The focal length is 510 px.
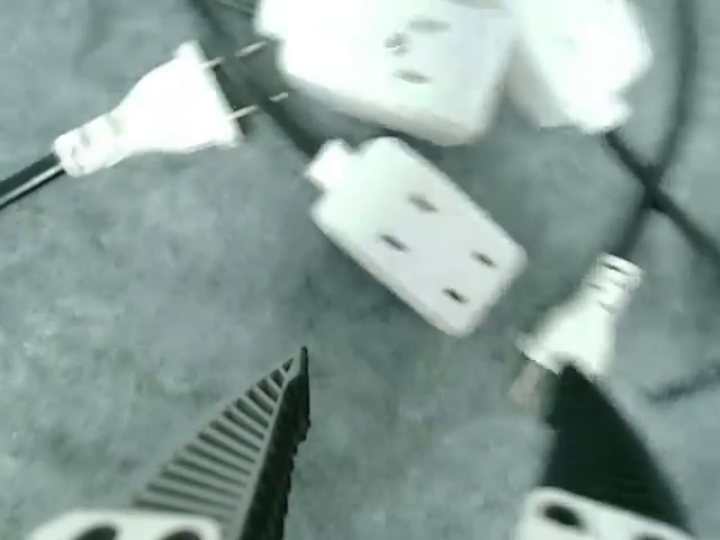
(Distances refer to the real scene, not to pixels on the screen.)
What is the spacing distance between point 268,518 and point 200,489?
0.045ft

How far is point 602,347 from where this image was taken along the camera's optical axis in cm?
15.1

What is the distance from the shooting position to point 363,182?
123 mm

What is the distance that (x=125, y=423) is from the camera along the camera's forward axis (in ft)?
0.441

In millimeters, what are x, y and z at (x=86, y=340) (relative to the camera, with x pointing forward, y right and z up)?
(129, -69, -17)

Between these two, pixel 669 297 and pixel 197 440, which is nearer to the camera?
pixel 197 440

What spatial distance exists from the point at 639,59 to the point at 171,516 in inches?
5.78

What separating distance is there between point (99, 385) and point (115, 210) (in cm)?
4.5

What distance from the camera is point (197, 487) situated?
0.079 m

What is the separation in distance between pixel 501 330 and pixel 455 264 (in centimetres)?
3.9

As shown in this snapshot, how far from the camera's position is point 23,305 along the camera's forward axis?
4.90 inches

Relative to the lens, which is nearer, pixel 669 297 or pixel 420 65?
pixel 420 65

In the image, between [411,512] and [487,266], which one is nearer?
[487,266]

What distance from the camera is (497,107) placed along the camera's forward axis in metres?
0.145

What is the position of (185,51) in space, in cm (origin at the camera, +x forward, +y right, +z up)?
(11.3, -3.8, 4.9)

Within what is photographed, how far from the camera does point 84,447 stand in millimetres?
133

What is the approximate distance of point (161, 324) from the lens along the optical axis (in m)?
0.133

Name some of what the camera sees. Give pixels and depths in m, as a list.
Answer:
- larger white socket (387, 50): 0.115 m
